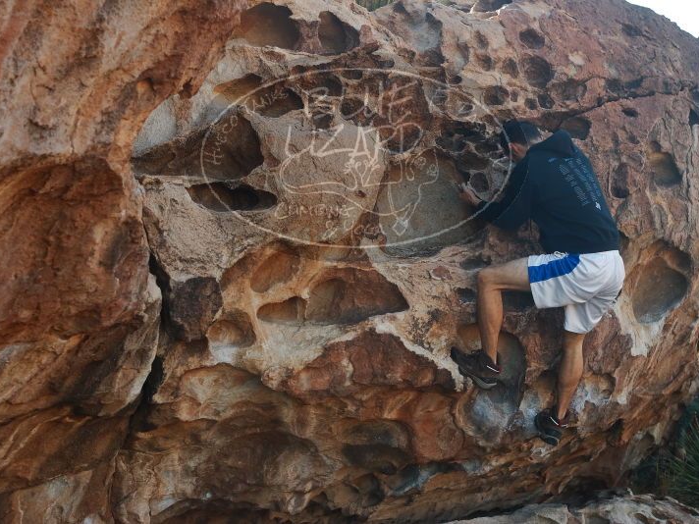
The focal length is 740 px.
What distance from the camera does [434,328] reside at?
4.80 meters

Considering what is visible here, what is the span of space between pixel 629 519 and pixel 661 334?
4.90ft

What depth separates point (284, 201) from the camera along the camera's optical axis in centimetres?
441

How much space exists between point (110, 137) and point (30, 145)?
13.9 inches

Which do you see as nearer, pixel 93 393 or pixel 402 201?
pixel 93 393

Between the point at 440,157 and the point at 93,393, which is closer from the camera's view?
the point at 93,393

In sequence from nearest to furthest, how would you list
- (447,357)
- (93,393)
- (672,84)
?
(93,393)
(447,357)
(672,84)

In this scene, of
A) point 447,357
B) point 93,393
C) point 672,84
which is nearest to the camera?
point 93,393

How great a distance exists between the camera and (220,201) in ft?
14.7

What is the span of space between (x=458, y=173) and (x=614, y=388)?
2.04 meters

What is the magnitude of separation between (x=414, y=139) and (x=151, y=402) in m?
2.57

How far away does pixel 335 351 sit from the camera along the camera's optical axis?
4517 millimetres

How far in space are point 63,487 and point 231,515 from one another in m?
1.32

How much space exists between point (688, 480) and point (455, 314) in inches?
134

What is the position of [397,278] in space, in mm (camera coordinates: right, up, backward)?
(310, -105, -4786)

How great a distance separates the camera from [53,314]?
3388mm

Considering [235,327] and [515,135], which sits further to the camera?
[515,135]

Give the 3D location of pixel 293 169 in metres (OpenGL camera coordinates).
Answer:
(-0.34, 0.56, -4.47)

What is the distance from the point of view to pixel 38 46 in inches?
111

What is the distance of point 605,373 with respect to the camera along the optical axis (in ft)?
18.0

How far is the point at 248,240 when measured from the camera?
14.0 ft

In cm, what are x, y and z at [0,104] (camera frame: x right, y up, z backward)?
(-129, 58, -273)

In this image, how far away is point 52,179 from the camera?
306cm
